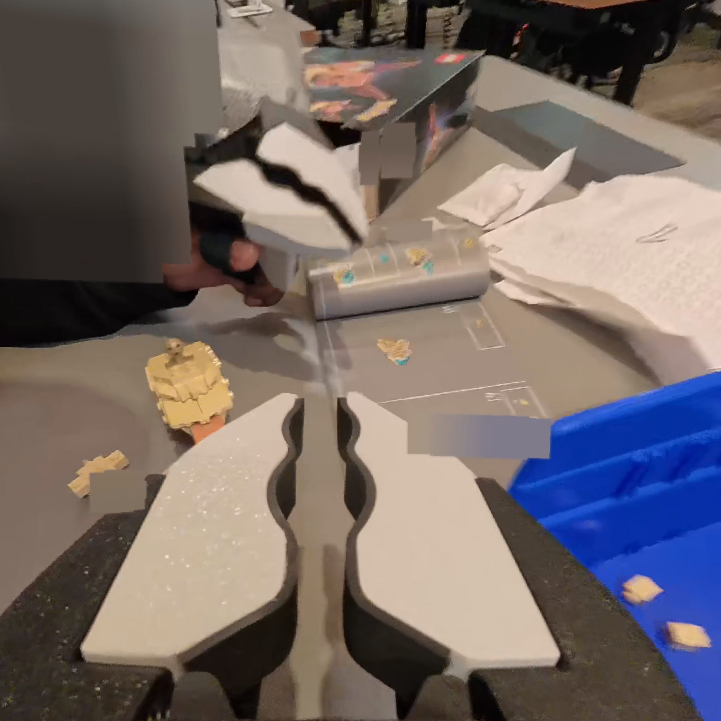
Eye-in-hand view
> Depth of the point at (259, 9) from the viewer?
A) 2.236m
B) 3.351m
A
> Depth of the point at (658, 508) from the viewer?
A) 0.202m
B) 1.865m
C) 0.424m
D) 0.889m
A
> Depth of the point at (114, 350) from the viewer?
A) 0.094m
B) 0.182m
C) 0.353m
C
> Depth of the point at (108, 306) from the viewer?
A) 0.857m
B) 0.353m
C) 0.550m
B
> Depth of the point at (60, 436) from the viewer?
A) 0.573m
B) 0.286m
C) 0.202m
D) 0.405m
B
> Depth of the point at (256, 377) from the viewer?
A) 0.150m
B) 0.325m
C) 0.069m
B
